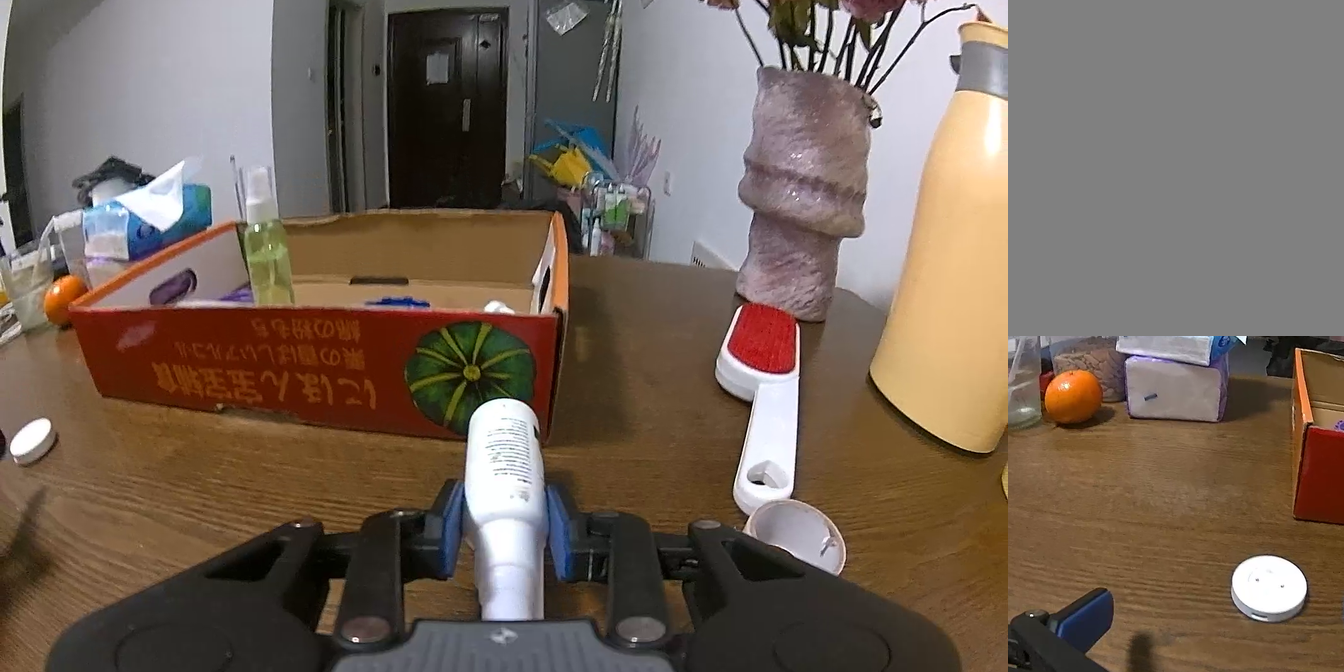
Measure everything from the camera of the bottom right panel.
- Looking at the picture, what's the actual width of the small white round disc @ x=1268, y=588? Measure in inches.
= 1.6
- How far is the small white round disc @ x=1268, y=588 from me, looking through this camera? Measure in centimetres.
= 18.9
